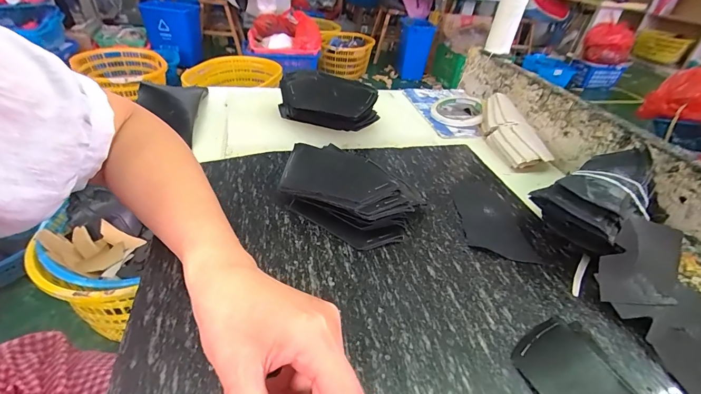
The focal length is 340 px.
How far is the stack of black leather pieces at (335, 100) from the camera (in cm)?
50.9
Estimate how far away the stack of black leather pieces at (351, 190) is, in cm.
35.5
